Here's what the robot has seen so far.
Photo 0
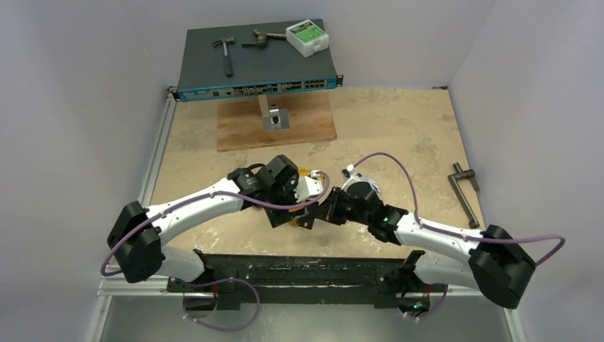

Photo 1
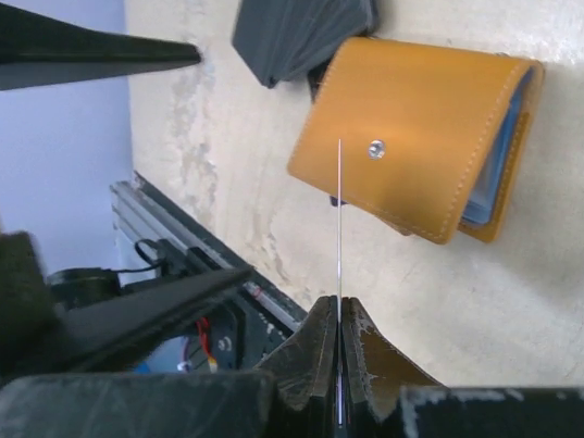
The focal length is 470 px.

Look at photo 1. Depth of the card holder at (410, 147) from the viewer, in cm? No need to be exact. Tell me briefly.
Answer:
I'd say 19 cm.
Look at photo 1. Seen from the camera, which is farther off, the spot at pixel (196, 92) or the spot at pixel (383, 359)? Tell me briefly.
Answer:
My answer is the spot at pixel (196, 92).
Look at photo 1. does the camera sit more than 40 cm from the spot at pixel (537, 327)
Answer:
No.
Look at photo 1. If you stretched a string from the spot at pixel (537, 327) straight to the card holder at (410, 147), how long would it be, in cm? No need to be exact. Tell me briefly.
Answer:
About 9 cm, straight-line.
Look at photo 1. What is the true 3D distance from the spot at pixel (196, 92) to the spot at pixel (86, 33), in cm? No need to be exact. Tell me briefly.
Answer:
My estimate is 30 cm.
